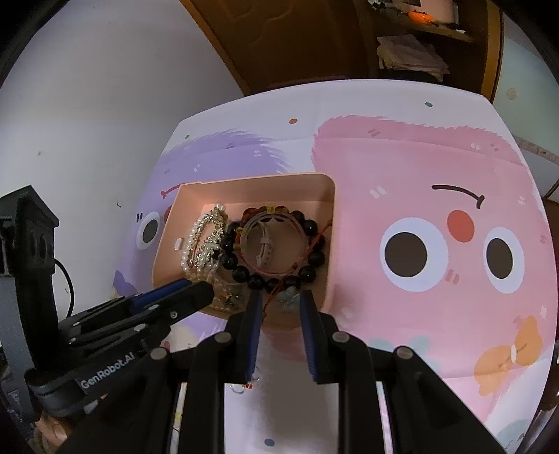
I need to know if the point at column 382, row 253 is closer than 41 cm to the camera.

Yes

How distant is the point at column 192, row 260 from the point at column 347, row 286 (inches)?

About 6.7 in

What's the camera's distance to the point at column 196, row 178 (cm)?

About 30.1 cm

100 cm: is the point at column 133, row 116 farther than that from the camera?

No

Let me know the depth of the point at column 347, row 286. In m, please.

About 0.176 m

